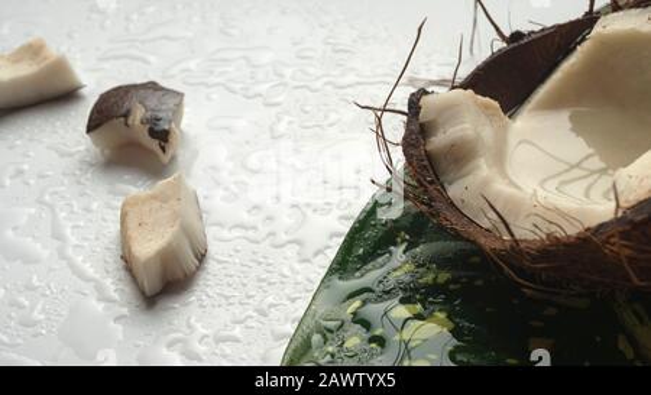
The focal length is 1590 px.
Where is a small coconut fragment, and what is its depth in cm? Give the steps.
Pixel: (162, 235)
Endpoints: (154, 294), (171, 177)
Apparent size = √((171 - 154)² + (294 - 177)²) = 118 px
Actual size ≈ 3.8 cm
Depth = focal length × actual size / apparent size = 1590 × 3.8 / 118 = 51.2 cm
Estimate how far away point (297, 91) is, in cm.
59.1
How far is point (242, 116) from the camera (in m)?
0.582
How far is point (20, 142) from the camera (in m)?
0.578
